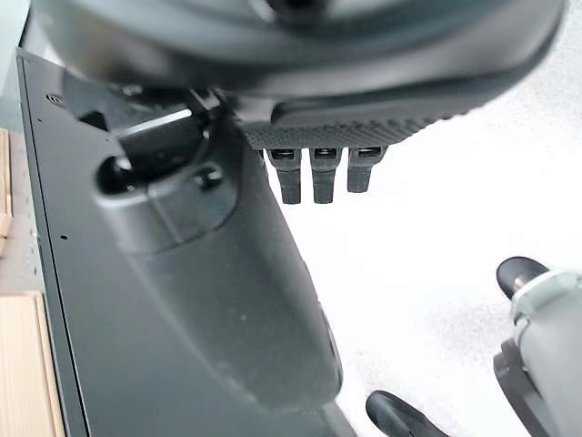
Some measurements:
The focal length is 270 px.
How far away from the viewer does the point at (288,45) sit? 4.3 cm.
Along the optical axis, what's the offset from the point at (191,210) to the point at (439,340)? 39.3 cm.
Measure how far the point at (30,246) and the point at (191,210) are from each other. 55.1 cm.
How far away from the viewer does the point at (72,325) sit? 37.6 cm.
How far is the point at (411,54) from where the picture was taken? 4.4 cm.
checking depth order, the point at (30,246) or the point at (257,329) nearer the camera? The point at (257,329).
